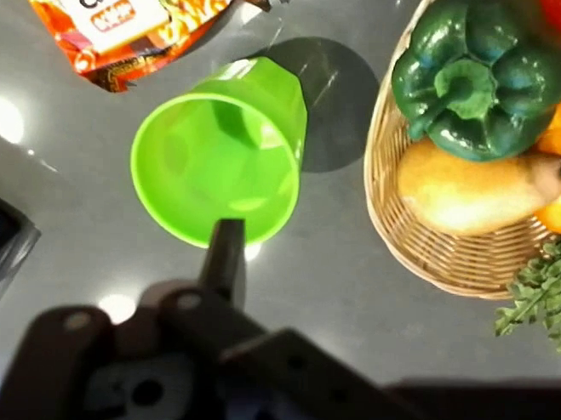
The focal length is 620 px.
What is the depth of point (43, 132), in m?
0.45
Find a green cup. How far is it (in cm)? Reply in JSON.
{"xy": [219, 141], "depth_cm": 41.3}
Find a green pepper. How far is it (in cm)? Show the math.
Location: (488, 66)
Endpoints: (411, 34), (554, 109)
Apparent size = √((554 − 411)² + (109 − 34)²) = 161 px
Actual size ≈ 7.3 cm
Depth = focal length × actual size ÷ apparent size = 620 × 7.3 ÷ 161 = 28.1 cm
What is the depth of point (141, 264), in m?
0.49
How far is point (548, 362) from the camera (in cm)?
47.6
